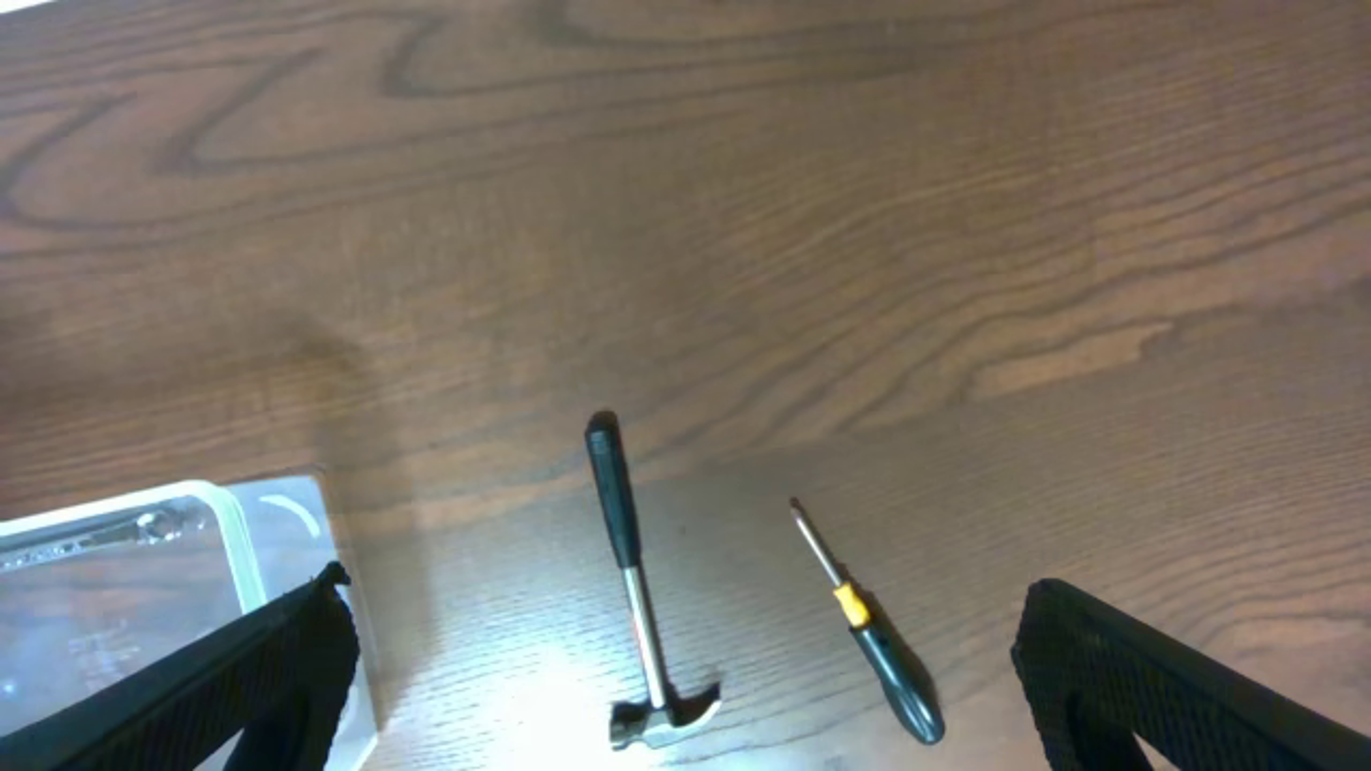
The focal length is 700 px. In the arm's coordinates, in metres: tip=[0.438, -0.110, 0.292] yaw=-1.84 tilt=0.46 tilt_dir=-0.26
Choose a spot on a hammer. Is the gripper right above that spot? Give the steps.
Hammer: at (658, 720)
Going straight down, the gripper lands at: (685, 459)
Error right in the image: about -0.014 m
Error up in the image: about -0.148 m
Image right, in the arm's axes = (cos(yaw), sin(yaw)) = (cos(-1.84), sin(-1.84)) = (-0.266, -0.964)
Image up, in the arm's axes = (-sin(yaw), cos(yaw)) = (0.964, -0.266)
Move = error right * image right + error up * image up = -0.014 * (-0.266, -0.964) + (-0.148) * (0.964, -0.266) = (-0.139, 0.053) m
Target = tip + move = (0.438, -0.110) + (-0.139, 0.053) = (0.299, -0.057) m
Distance to move = sqrt((-0.139)^2 + 0.053^2) = 0.149 m
Lined up (within 0.02 m)? 0.149 >= 0.02, so no
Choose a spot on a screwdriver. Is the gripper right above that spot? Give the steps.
Screwdriver: at (911, 703)
Going straight down, the gripper lands at: (685, 459)
Error right in the image: about 0.125 m
Error up in the image: about -0.134 m
Image right, in the arm's axes = (cos(yaw), sin(yaw)) = (cos(-1.84), sin(-1.84)) = (-0.266, -0.964)
Image up, in the arm's axes = (-sin(yaw), cos(yaw)) = (0.964, -0.266)
Move = error right * image right + error up * image up = 0.125 * (-0.266, -0.964) + (-0.134) * (0.964, -0.266) = (-0.162, -0.085) m
Target = tip + move = (0.438, -0.110) + (-0.162, -0.085) = (0.276, -0.195) m
Distance to move = sqrt((-0.162)^2 + (-0.085)^2) = 0.183 m
Lined up (within 0.02 m)? 0.183 >= 0.02, so no
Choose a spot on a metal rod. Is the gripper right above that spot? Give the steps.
Metal rod: at (645, 630)
Going straight down, the gripper lands at: (685, 459)
Error right in the image: about -0.022 m
Error up in the image: about -0.097 m
Image right, in the arm's axes = (cos(yaw), sin(yaw)) = (cos(-1.84), sin(-1.84)) = (-0.266, -0.964)
Image up, in the arm's axes = (-sin(yaw), cos(yaw)) = (0.964, -0.266)
Move = error right * image right + error up * image up = -0.022 * (-0.266, -0.964) + (-0.097) * (0.964, -0.266) = (-0.088, 0.047) m
Target = tip + move = (0.438, -0.110) + (-0.088, 0.047) = (0.350, -0.063) m
Distance to move = sqrt((-0.088)^2 + 0.047^2) = 0.100 m
Lined up (within 0.02 m)? 0.100 >= 0.02, so no
